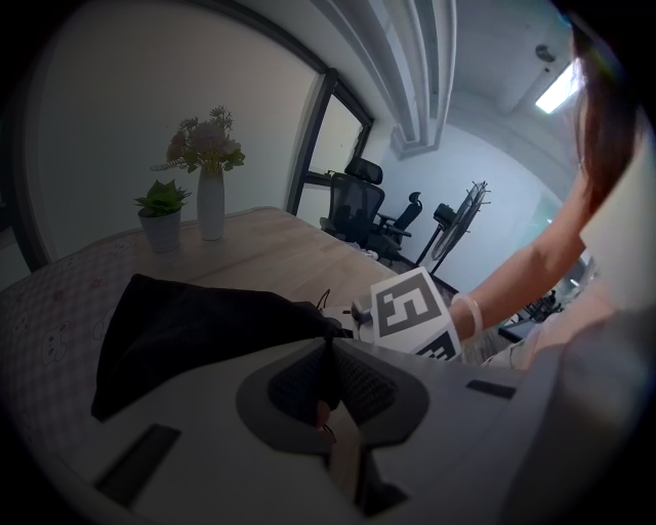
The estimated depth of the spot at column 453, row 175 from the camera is 75.2 inches.
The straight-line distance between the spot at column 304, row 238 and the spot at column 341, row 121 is 57.0 inches.
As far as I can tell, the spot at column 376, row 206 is 54.6 inches from the camera.
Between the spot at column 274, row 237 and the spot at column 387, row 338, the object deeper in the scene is the spot at column 274, row 237.
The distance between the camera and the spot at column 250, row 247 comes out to 16.2 inches.
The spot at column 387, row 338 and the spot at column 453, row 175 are 119.9 inches apart.
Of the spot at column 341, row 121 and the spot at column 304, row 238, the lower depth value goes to the spot at column 304, row 238.
